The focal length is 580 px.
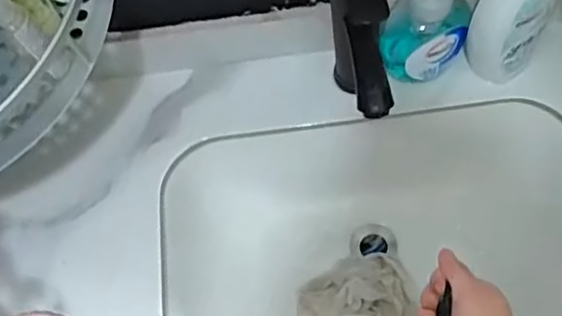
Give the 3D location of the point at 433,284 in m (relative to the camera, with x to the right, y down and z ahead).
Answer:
(0.127, 0.105, 0.459)

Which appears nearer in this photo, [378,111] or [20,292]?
[378,111]

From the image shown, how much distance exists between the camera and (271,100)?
0.66 meters

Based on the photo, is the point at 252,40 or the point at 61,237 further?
the point at 252,40

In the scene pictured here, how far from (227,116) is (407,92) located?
0.654 feet

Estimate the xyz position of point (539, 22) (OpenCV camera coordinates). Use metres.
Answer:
(0.243, -0.126, 0.541)

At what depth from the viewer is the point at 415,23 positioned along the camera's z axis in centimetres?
56.1

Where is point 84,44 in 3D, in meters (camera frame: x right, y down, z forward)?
(-0.158, -0.090, 0.508)

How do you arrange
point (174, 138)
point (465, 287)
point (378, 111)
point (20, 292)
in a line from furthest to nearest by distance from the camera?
point (174, 138), point (20, 292), point (378, 111), point (465, 287)

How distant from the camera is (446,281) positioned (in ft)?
1.47

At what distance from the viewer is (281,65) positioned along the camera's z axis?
664 millimetres

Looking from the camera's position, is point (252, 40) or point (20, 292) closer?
point (20, 292)

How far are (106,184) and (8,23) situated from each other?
0.22 m

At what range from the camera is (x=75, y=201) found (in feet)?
2.02

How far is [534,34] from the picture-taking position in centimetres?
55.5

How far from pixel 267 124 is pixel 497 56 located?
0.25 m

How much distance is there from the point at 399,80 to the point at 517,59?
12.3 cm

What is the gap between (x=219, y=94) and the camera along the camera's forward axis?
0.66m

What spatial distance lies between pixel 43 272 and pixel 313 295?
28.5cm

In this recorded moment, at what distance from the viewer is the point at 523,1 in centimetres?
50.1

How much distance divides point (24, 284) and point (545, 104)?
0.56m

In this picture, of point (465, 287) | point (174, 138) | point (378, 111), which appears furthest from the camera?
point (174, 138)

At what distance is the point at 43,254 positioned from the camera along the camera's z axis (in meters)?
0.60
